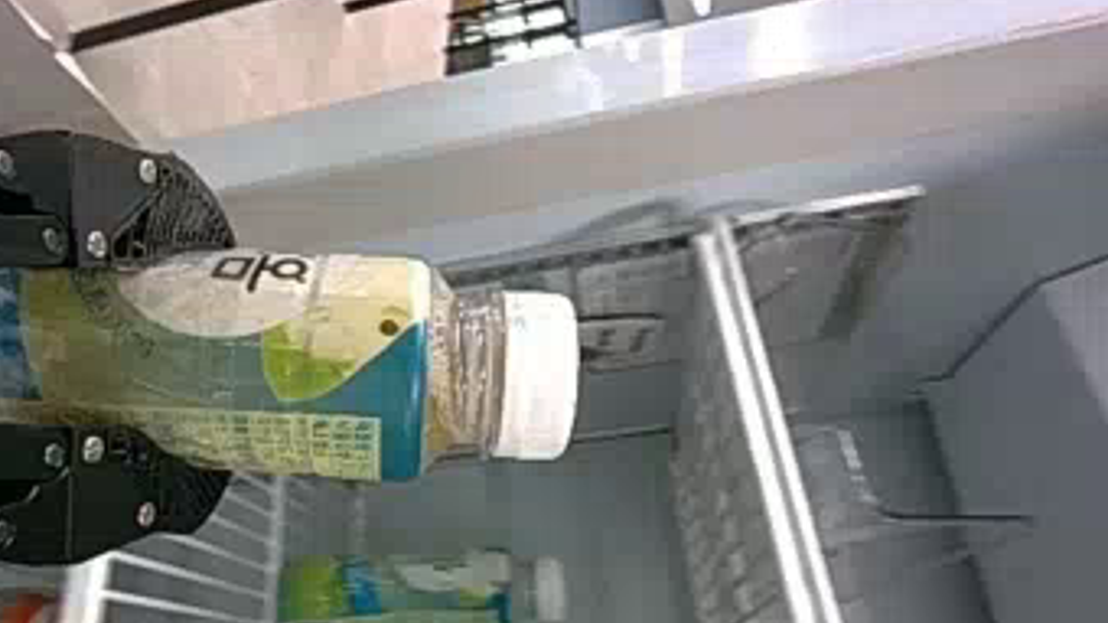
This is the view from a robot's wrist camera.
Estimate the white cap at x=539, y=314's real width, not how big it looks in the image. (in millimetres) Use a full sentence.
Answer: A gripper closing on the white cap at x=539, y=314 needs an opening of about 16 millimetres.
